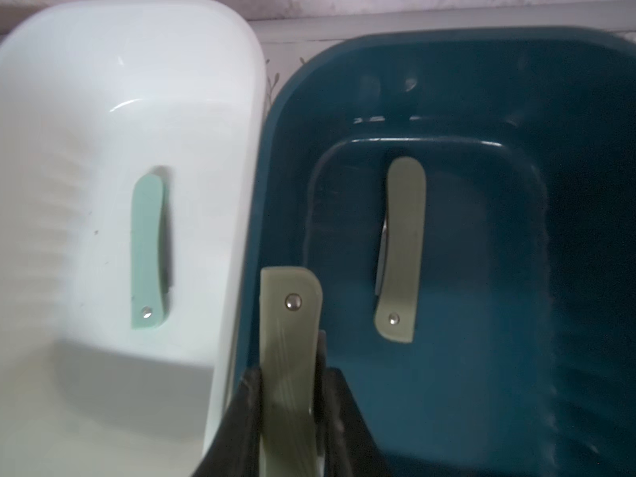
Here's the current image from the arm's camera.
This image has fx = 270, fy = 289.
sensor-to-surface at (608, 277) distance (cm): 13.3
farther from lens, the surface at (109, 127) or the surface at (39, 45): surface at (109, 127)
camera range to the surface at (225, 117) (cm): 18.4
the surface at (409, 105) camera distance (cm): 15.6
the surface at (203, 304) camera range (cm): 17.0
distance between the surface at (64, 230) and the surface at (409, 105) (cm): 24.0
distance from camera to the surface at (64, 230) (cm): 17.2
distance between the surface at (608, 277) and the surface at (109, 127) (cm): 30.6
